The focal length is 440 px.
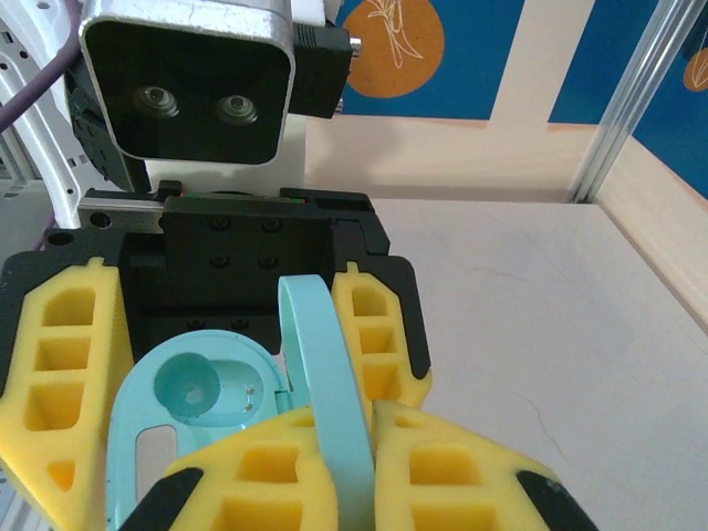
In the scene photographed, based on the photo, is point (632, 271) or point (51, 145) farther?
point (632, 271)

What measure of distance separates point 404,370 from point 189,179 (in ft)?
0.31

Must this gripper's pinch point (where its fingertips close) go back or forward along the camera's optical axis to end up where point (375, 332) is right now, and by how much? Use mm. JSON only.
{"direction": "forward", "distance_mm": 28}

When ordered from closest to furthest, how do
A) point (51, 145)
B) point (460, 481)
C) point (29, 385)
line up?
point (460, 481) → point (29, 385) → point (51, 145)

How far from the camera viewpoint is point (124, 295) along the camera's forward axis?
0.12 meters

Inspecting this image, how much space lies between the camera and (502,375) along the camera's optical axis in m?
0.52

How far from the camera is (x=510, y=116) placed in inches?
29.57

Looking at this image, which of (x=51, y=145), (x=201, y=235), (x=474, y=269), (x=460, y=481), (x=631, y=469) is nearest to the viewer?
(x=460, y=481)

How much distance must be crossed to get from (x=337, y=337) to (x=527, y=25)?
732 mm

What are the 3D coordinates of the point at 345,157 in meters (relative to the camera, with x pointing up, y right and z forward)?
(0.193, -0.011, 0.778)

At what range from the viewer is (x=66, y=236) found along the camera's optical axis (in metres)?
0.12

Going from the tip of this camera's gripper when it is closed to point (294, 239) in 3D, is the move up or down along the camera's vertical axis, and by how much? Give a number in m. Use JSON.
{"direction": "up", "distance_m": 0.042}

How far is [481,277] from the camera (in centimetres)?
64.8

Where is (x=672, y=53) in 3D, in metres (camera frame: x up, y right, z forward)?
(0.328, 0.495, 0.666)

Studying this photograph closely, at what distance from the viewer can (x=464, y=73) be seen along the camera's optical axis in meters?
0.69

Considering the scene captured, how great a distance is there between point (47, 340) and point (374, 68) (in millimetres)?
669

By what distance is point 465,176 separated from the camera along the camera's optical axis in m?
0.83

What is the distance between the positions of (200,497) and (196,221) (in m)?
0.09

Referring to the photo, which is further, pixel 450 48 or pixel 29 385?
pixel 450 48

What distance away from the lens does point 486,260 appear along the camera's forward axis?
26.54 inches

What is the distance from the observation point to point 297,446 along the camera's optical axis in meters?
0.07

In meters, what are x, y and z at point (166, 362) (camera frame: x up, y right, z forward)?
(-0.021, -0.040, 0.093)

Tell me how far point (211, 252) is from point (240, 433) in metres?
0.08

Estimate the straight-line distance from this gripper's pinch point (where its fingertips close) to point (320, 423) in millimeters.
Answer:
26

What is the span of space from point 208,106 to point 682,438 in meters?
0.60

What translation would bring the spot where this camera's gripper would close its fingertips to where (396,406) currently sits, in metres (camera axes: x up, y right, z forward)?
(0.006, 0.008, -0.008)
